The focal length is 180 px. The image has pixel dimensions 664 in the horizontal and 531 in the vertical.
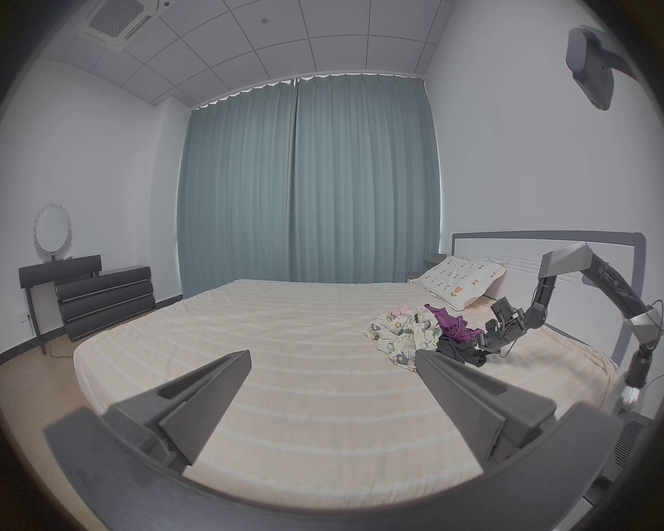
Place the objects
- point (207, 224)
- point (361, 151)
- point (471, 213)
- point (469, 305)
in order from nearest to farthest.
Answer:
point (469, 305) → point (471, 213) → point (361, 151) → point (207, 224)

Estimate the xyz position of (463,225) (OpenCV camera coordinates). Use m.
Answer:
(1.119, -0.341, 1.287)

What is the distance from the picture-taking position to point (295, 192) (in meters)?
1.824

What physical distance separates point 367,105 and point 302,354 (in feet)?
7.942

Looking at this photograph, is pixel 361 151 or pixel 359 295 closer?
pixel 359 295

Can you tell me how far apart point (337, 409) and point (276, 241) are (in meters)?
1.793

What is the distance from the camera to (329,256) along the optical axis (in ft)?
6.198

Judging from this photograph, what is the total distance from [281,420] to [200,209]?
2526 millimetres

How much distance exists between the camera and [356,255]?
6.112 feet

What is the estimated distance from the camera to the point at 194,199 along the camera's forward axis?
1942 millimetres

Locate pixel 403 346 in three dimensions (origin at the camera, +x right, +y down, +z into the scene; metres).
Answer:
(0.226, 0.256, 0.511)

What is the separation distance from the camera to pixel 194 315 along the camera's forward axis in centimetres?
76.8

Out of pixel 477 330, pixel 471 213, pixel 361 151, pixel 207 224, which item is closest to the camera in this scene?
pixel 477 330

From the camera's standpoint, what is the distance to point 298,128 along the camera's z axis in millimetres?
1717

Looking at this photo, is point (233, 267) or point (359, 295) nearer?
point (359, 295)

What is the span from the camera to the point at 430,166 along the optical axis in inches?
64.73

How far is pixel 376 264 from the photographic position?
6.110 ft

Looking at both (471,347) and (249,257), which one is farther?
(249,257)

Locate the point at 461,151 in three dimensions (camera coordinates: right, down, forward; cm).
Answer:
(112.5, -98.9, 118.0)

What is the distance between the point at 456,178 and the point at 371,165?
85.2cm

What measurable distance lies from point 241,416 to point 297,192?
190.1 cm

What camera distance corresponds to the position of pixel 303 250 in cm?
190.4

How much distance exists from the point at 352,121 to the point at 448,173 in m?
1.161
